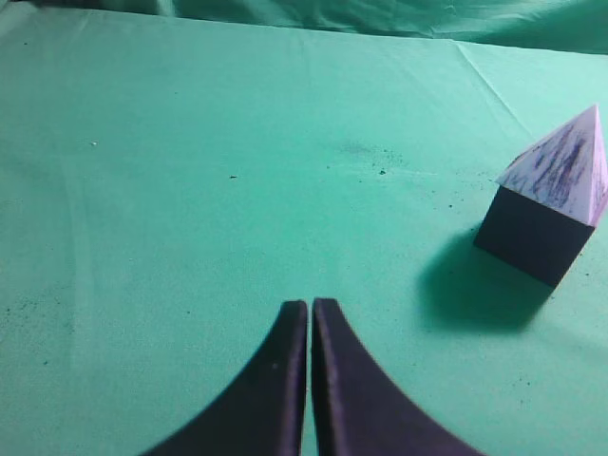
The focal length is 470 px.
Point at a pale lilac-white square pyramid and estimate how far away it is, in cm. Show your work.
Location: (560, 173)
Endpoints: (545, 205), (591, 107)
Span in the image = √((591 − 545)² + (205 − 107)²) = 108 px
Real span ≈ 7.5 cm
Depth = focal length × real span ÷ span in the image = 470 × 7.5 ÷ 108 = 32.6 cm
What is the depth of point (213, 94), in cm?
49.9
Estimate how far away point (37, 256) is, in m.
0.31
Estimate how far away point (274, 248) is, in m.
0.33
